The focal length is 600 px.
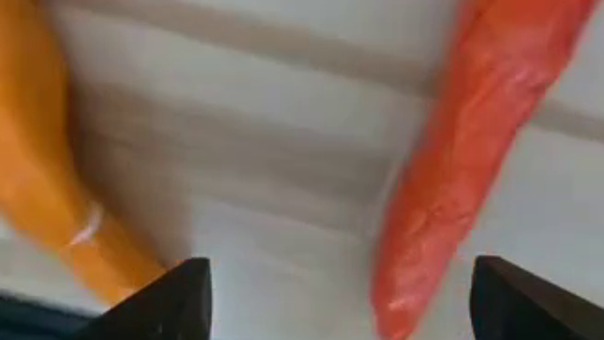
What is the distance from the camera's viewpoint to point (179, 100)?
6.04 inches

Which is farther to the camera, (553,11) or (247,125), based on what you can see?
(247,125)

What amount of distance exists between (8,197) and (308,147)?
2.90 inches

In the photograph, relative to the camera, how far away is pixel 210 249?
17.8 centimetres

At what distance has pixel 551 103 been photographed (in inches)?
5.80

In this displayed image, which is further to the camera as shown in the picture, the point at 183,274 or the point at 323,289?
the point at 323,289

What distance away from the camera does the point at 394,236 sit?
15.1 centimetres

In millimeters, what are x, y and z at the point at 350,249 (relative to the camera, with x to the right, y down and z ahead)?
(14, 23, 174)

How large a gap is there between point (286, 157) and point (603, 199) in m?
0.085

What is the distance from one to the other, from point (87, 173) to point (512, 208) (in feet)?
0.388

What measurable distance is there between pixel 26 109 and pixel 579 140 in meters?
0.132

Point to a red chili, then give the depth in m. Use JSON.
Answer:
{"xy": [522, 50], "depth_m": 0.121}

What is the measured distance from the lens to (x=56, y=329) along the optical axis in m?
0.195

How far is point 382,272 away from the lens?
157 mm

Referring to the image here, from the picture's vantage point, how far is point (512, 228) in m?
0.167

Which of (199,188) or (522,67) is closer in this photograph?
(522,67)

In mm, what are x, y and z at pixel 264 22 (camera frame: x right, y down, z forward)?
(-9, -35, 142)

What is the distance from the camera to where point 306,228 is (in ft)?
0.563
